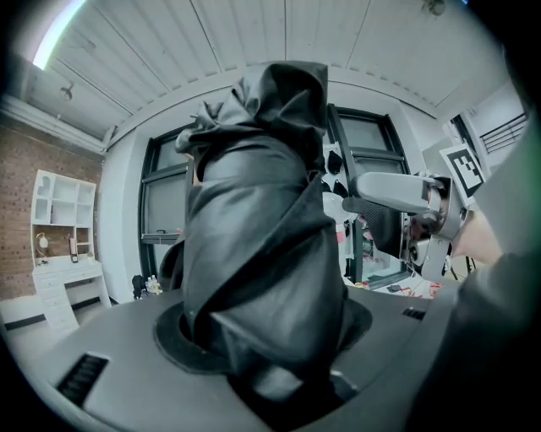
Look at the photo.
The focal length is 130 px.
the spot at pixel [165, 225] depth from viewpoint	51.4in
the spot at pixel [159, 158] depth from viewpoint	59.8in
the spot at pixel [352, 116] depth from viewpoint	49.4in
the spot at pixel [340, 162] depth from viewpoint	45.1in
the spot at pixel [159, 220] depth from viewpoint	51.9in
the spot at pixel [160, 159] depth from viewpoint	59.7in
